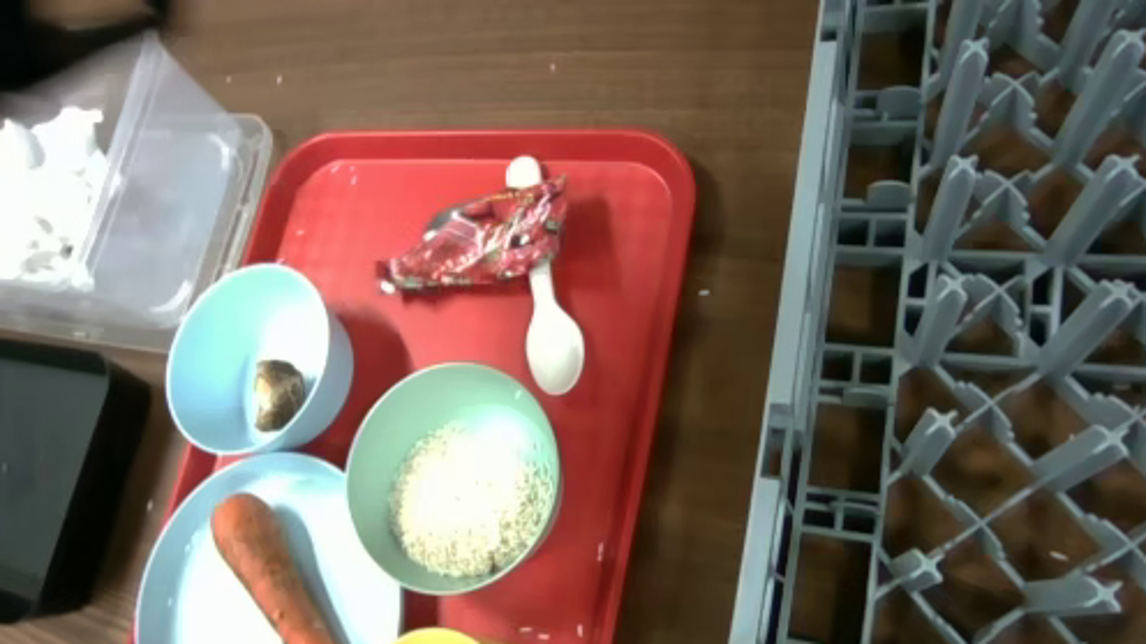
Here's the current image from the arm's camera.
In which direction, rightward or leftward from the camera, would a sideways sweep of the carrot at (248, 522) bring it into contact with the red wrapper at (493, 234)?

Rightward

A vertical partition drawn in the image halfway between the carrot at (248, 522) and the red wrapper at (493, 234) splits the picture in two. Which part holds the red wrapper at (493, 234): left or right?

Right

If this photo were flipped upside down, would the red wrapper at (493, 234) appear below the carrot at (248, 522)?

Yes

